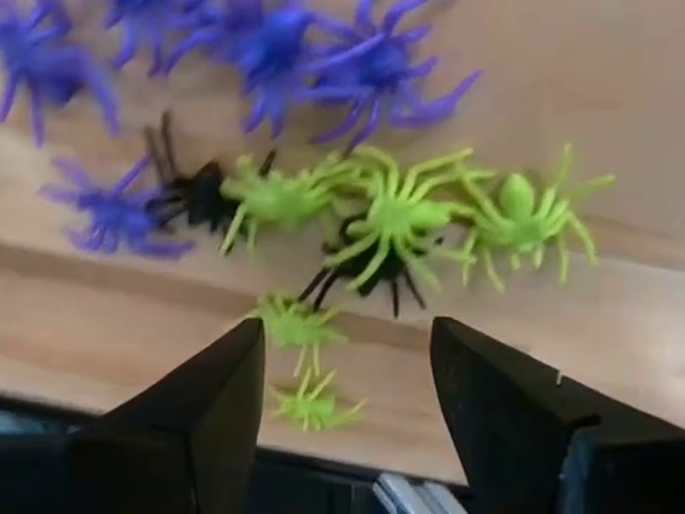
Input: For the small green spiders at pixel (300,327) and pixel (611,139), whose distance to the camera is larger? Answer in a sentence.
Output: Of the small green spiders at pixel (300,327) and pixel (611,139), the more distant from the viewpoint is the small green spiders at pixel (300,327).
Input: For pixel (581,481) and pixel (304,393), whose distance to the camera is larger? Answer in a sentence.
Output: Of pixel (581,481) and pixel (304,393), the more distant from the viewpoint is pixel (304,393).
Input: For pixel (261,123) and pixel (220,323), whose distance to the camera is larger? Answer in a sentence.
Output: Of pixel (261,123) and pixel (220,323), the more distant from the viewpoint is pixel (220,323).
Input: Is pixel (570,404) nearer than 30 mm to the camera or not? Write 1 for yes and 0 for no.
Output: 0
Input: How far away does pixel (220,46) sit from the point where this was shot (mm)? No need to be exact. Answer in a sentence.
Output: Seen from the camera, pixel (220,46) lies at a depth of 74 mm.
